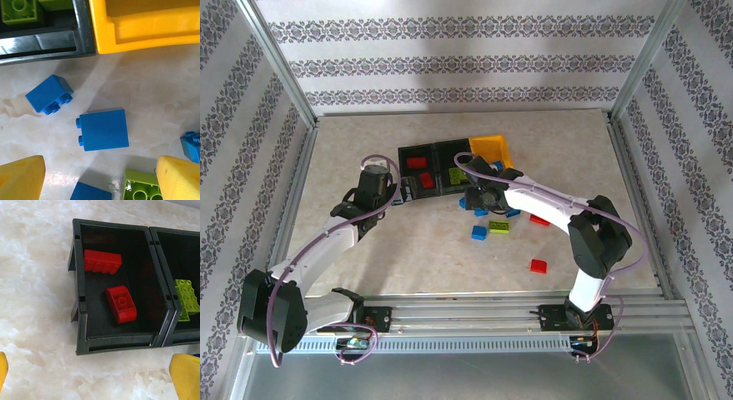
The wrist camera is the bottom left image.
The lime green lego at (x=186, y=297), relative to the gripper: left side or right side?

Right, that's it.

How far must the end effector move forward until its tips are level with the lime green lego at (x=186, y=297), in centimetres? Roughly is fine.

19 centimetres more.

